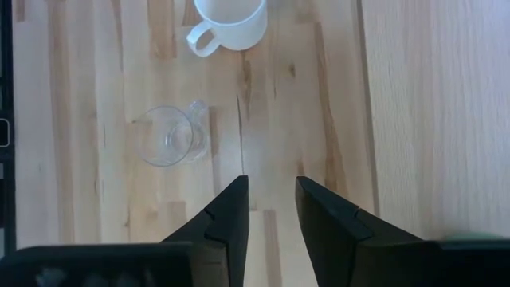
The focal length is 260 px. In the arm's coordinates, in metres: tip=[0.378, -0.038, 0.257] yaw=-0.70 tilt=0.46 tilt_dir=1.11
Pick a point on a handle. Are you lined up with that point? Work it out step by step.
Handle: pixel (202, 27)
Spot straight below the gripper: (281, 172)
Error right in the image ~ -0.094 m
Error up in the image ~ 0.175 m
Image right, in the arm's axes = (cos(yaw), sin(yaw)) = (cos(-0.70), sin(-0.70)) = (0.765, -0.644)
Image up, in the arm's axes = (-sin(yaw), cos(yaw)) = (0.644, 0.765)
Move = error right * image right + error up * image up = -0.094 * (0.765, -0.644) + 0.175 * (0.644, 0.765) = (0.041, 0.194) m
Goal = tip + move = (0.378, -0.038) + (0.041, 0.194) = (0.419, 0.156) m
Distance to move = sqrt(0.041**2 + 0.194**2) = 0.198 m
Lined up (within 0.02 m)? 0.198 >= 0.02, so no
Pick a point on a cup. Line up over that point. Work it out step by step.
Cup: pixel (170, 135)
Spot straight below the gripper: (281, 172)
Error right in the image ~ -0.165 m
Error up in the image ~ 0.053 m
Image right, in the arm's axes = (cos(yaw), sin(yaw)) = (cos(-0.70), sin(-0.70)) = (0.765, -0.644)
Image up, in the arm's axes = (-sin(yaw), cos(yaw)) = (0.644, 0.765)
Move = error right * image right + error up * image up = -0.165 * (0.765, -0.644) + 0.053 * (0.644, 0.765) = (-0.092, 0.147) m
Goal = tip + move = (0.378, -0.038) + (-0.092, 0.147) = (0.286, 0.109) m
Distance to move = sqrt((-0.092)**2 + 0.147**2) = 0.173 m
Lined up already (within 0.02 m)? 0.173 >= 0.02, so no
